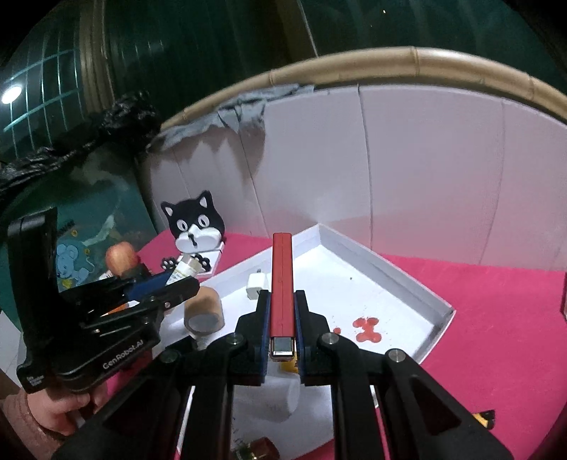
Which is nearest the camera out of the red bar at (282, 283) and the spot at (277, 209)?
It's the red bar at (282, 283).
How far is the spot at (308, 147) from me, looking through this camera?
It's 28.5 centimetres away.
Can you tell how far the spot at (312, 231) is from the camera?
That's 35.0 centimetres.
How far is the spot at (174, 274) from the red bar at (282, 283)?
approx 11.4 centimetres
